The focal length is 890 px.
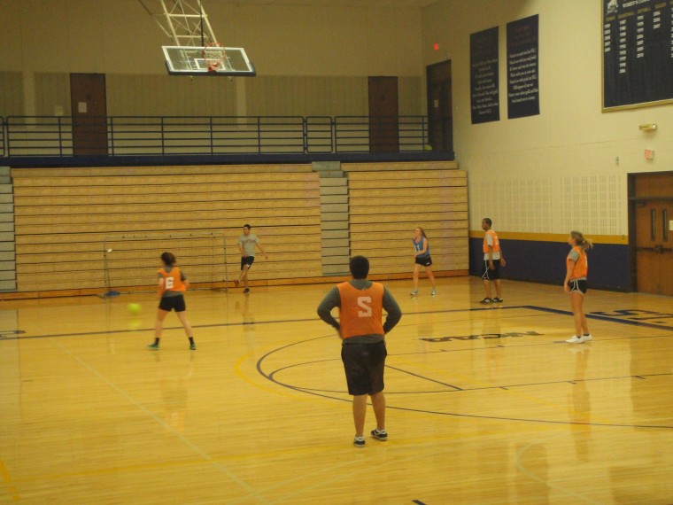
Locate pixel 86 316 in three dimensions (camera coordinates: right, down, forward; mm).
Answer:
(-5400, 1386, 19312)

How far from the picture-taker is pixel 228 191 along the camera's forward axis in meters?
25.7

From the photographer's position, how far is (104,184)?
24.7 metres

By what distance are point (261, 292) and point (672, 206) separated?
10.5 meters

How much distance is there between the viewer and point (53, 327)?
17.7 meters

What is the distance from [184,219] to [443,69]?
956 cm

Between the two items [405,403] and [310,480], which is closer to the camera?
[310,480]

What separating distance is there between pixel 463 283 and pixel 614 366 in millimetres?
13035

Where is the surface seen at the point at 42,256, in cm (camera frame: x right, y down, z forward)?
(-795, 11, 2416)

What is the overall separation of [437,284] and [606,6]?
842 cm

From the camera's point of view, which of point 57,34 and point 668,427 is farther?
point 57,34

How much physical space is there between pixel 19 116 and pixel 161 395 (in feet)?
53.7

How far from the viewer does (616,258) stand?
21.3 m

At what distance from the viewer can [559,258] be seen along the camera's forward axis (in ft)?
76.7

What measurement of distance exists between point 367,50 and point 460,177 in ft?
17.6

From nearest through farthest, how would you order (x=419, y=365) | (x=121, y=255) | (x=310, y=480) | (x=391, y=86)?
(x=310, y=480) → (x=419, y=365) → (x=121, y=255) → (x=391, y=86)

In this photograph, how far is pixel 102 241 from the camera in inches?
970

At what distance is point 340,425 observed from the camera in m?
9.14

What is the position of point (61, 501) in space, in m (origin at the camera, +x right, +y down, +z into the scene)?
(-2.11, 1.91, 6.86)

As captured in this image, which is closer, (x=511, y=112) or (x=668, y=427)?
(x=668, y=427)

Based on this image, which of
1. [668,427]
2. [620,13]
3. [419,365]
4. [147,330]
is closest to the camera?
[668,427]

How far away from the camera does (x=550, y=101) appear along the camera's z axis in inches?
916

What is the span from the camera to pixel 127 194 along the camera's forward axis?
24.8 m
